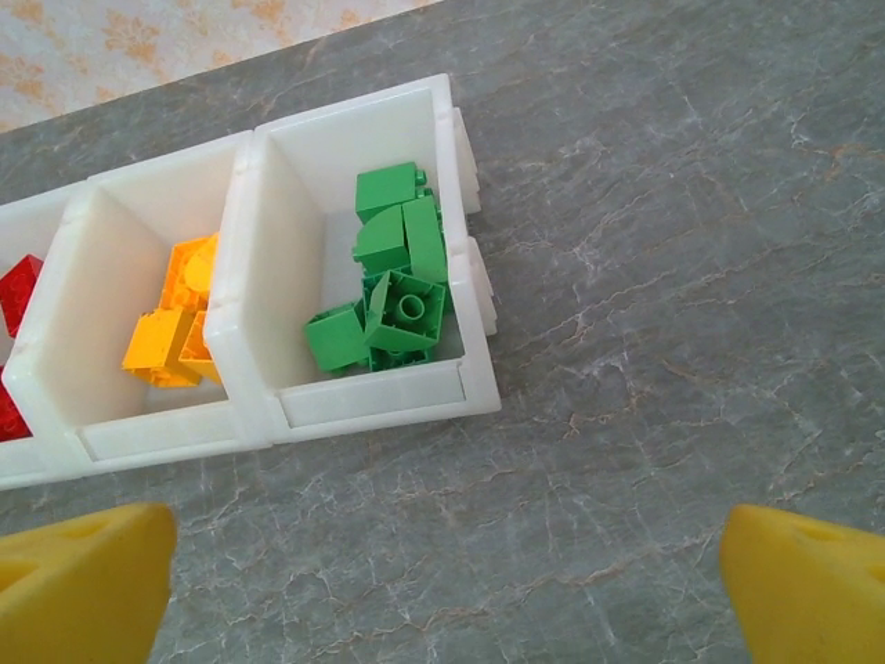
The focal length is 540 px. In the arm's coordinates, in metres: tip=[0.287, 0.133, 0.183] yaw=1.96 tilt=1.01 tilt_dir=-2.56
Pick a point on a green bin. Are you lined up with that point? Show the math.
Green bin: at (477, 299)
Going straight down, the gripper lands at: (566, 594)
Offset right in the picture ≈ -0.017 m
Offset up in the picture ≈ 0.113 m
Picture right, in the arm's axes = (cos(yaw), sin(yaw)) = (cos(1.96), sin(1.96)) = (-0.379, 0.925)
Picture up, in the arm's axes = (-sin(yaw), cos(yaw)) = (-0.925, -0.379)
Move = offset right × picture right + offset up × picture up = -0.017 × (-0.379, 0.925) + 0.113 × (-0.925, -0.379) = (-0.098, -0.059) m
New position = tip + move = (0.287, 0.133) + (-0.098, -0.059) = (0.189, 0.074) m
Length of the move = √((-0.098)² + (-0.059)²) = 0.114 m
Lined up (within 0.02 m)? 0.114 ≥ 0.02, so no
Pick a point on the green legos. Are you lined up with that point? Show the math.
Green legos: at (396, 285)
Going straight down, the gripper lands at: (566, 594)
Offset right in the picture ≈ -0.064 m
Offset up in the picture ≈ 0.140 m
Picture right, in the arm's axes = (cos(yaw), sin(yaw)) = (cos(1.96), sin(1.96)) = (-0.379, 0.925)
Picture up, in the arm's axes = (-sin(yaw), cos(yaw)) = (-0.925, -0.379)
Move = offset right × picture right + offset up × picture up = -0.064 × (-0.379, 0.925) + 0.140 × (-0.925, -0.379) = (-0.105, -0.112) m
New position = tip + move = (0.287, 0.133) + (-0.105, -0.112) = (0.182, 0.021) m
Length of the move = √((-0.105)² + (-0.112)²) = 0.154 m
Lined up (within 0.02 m)? 0.154 ≥ 0.02, so no
